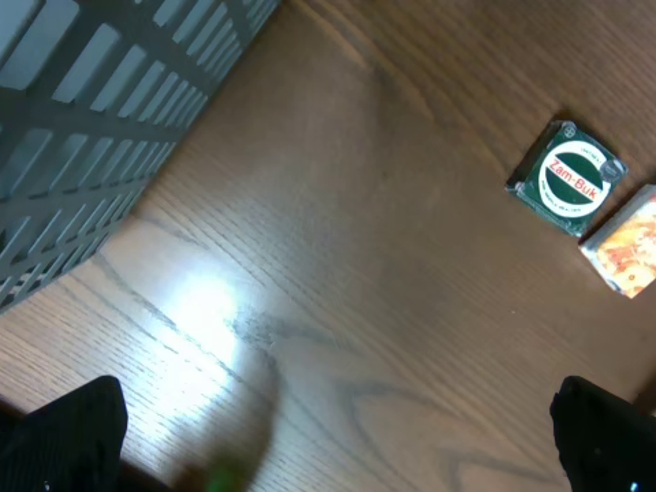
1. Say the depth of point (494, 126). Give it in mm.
approx. 341 mm
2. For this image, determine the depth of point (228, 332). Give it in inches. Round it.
approx. 14 in
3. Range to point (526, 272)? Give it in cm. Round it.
approx. 36 cm
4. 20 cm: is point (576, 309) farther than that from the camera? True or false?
true
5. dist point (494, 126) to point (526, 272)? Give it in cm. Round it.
approx. 12 cm
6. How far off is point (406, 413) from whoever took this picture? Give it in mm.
approx. 372 mm
